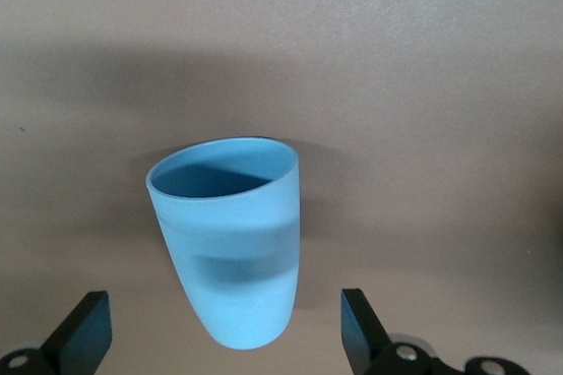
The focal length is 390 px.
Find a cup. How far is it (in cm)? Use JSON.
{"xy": [240, 269], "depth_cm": 20.0}
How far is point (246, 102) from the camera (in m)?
0.226
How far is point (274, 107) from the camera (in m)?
0.226
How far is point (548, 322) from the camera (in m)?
0.268
